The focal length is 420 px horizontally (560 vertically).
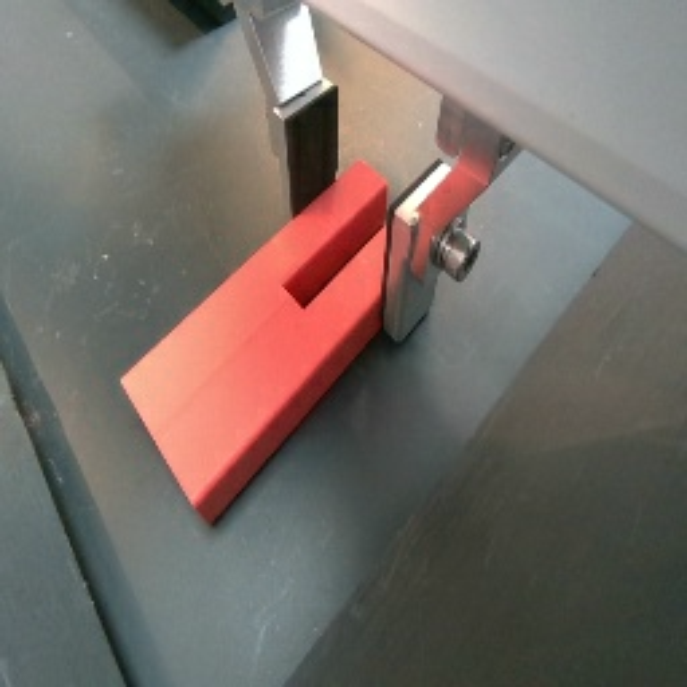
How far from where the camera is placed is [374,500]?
120mm

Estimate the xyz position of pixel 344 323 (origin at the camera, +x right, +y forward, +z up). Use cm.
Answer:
(0.3, 13.4, 0.5)

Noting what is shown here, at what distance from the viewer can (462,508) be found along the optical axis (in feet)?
0.33

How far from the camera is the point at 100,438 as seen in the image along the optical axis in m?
0.13

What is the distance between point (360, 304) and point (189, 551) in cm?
7.5

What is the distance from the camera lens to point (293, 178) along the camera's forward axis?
14.8 cm

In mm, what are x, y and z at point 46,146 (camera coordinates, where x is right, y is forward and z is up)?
(-131, 189, 68)

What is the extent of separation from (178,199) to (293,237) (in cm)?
5.6

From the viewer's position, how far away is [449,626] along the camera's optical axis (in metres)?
0.08

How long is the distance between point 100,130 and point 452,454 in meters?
0.19

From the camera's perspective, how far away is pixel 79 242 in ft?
0.54

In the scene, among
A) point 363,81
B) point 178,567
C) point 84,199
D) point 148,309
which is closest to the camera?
point 178,567

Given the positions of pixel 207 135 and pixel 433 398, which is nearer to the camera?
pixel 433 398

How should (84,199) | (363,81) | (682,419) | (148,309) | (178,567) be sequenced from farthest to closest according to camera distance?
(363,81) → (84,199) → (148,309) → (178,567) → (682,419)

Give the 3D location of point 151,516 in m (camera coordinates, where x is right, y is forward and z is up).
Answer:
(-0.053, 0.119, -0.037)

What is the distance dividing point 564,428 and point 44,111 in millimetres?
240

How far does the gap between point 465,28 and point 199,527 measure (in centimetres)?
11.0

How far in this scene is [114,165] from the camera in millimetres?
182

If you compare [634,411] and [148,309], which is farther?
[148,309]

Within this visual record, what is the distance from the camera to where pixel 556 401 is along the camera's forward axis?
0.347 ft

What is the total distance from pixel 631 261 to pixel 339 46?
156 mm

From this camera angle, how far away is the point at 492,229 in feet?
0.53

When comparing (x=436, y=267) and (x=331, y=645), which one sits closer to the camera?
(x=331, y=645)
